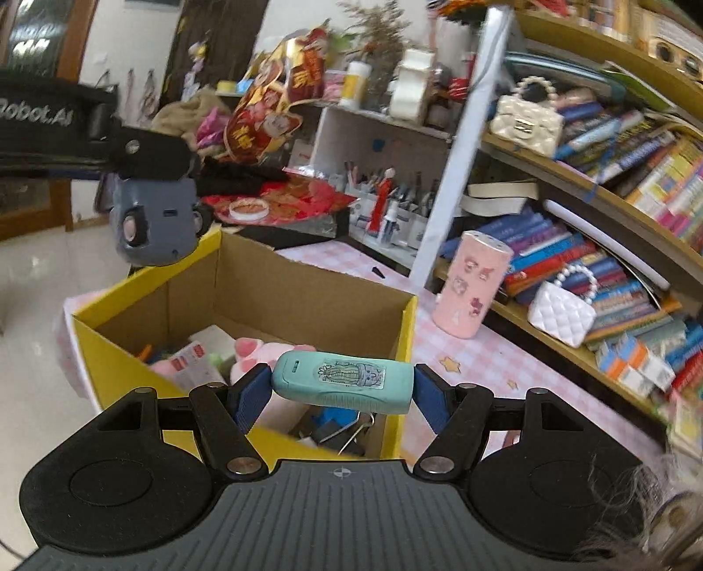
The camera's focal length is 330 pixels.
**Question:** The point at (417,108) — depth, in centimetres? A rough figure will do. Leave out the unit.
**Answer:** 52

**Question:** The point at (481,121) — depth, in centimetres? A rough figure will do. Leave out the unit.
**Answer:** 50

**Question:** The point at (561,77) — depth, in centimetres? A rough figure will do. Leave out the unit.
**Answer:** 40

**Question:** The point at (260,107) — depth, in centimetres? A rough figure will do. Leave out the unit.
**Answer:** 75

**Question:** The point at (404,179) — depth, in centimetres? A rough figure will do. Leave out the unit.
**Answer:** 91

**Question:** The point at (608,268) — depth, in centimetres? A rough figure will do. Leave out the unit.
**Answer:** 47

